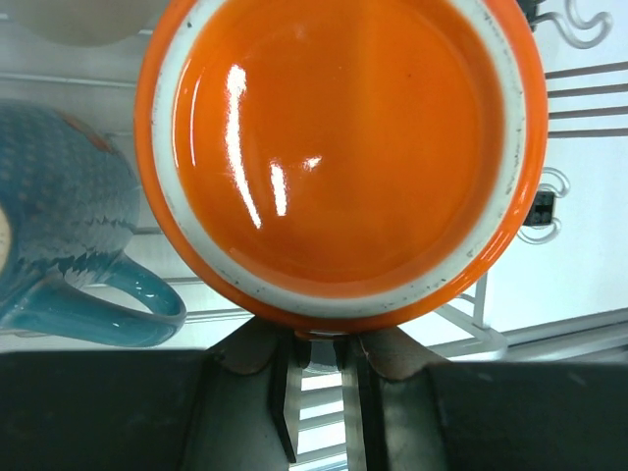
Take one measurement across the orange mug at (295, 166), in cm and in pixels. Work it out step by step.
True size ≈ 7.9 cm
Endpoints: (138, 166), (541, 166)
Apparent size = 541 − 138 = 403 px
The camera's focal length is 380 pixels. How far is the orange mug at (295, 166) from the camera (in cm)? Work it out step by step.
Distance from the camera = focal length × true size ÷ apparent size = 380 × 7.9 ÷ 403 = 7.4 cm
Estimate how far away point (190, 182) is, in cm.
7.6
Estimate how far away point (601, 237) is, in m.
0.346
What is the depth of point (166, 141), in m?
0.073
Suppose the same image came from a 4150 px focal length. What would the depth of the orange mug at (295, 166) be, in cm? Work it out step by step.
Distance from the camera = focal length × true size ÷ apparent size = 4150 × 7.9 ÷ 403 = 81.4 cm
